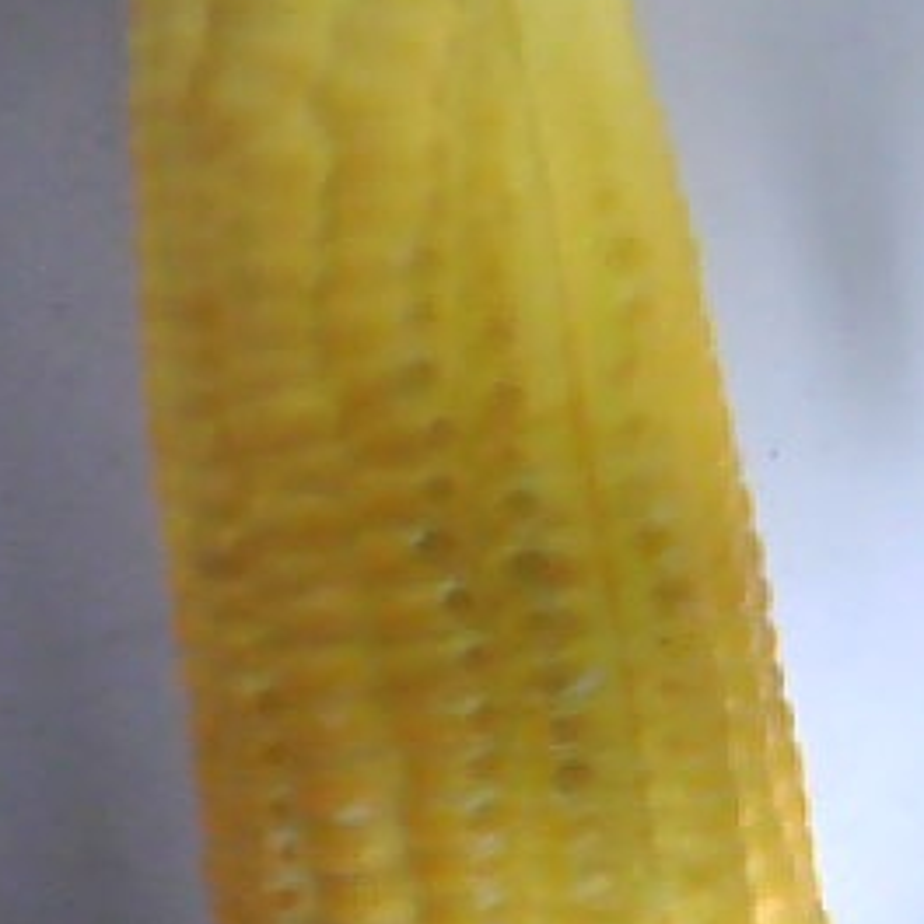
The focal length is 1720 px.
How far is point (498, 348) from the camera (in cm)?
11.0
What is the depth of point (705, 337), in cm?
12.3
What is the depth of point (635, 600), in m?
0.113
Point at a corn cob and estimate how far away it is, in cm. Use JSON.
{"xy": [502, 778], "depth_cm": 11.0}
